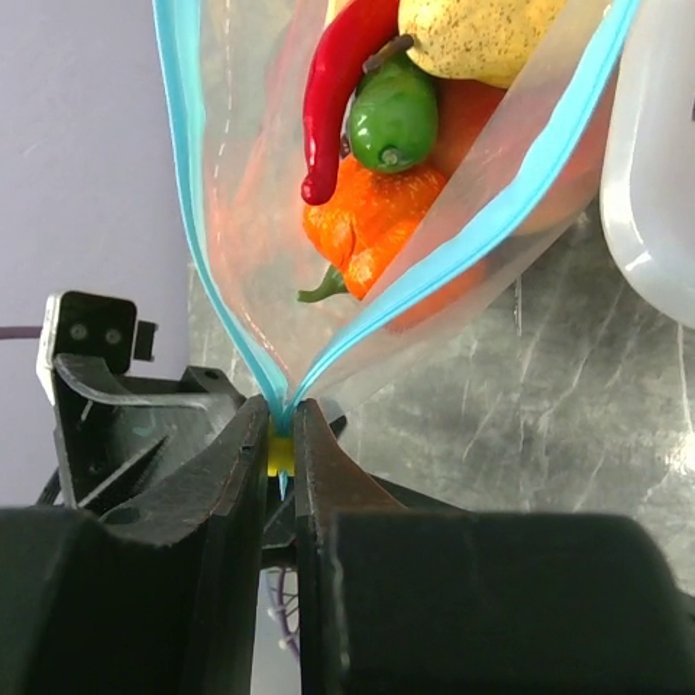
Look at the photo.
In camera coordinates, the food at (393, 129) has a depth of 6.9 inches.
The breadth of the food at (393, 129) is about 1.1 inches.
